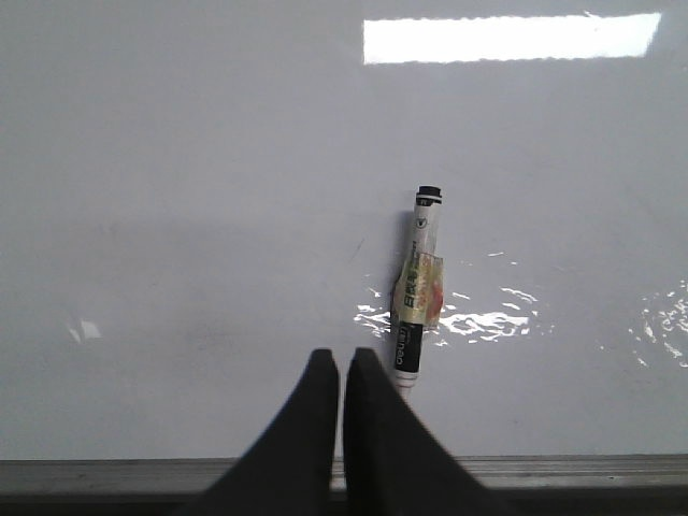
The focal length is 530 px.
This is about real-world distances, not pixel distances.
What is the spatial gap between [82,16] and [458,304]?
294mm

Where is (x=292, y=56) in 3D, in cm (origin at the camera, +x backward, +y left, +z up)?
(-33.5, 3.3, 11.3)

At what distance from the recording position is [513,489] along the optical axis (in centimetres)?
31.5

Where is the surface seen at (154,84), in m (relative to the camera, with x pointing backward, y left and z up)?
(-0.331, 0.118, 0.094)

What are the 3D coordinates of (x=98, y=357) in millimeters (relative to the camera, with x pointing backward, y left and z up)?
(-316, 146, -71)

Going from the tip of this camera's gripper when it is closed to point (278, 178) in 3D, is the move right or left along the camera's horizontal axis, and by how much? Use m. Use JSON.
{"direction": "left", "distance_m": 0.040}

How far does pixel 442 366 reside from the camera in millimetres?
322

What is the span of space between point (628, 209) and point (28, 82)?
1.244 feet

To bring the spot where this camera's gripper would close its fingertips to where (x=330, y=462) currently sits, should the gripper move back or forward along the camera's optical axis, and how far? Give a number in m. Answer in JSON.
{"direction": "back", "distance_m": 0.038}

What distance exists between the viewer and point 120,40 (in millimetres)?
332

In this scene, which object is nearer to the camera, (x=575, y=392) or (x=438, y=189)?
(x=438, y=189)

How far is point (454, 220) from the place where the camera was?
33.0cm

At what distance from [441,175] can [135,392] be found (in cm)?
22.6

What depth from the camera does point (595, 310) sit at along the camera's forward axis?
12.91 inches

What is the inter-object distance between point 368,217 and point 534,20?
0.17 meters

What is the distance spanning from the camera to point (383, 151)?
1.091 ft

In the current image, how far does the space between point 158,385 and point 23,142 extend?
169mm

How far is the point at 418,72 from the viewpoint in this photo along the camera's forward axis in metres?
0.34

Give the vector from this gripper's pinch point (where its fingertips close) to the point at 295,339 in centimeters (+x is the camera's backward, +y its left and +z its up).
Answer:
(-20.5, 3.0, -2.9)

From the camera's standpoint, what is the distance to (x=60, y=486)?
30.4 centimetres

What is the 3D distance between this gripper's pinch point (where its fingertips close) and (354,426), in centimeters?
2.3

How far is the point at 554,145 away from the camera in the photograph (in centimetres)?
33.6

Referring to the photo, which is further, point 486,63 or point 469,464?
point 486,63

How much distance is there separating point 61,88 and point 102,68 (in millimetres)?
28

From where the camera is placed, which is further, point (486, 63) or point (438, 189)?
point (486, 63)
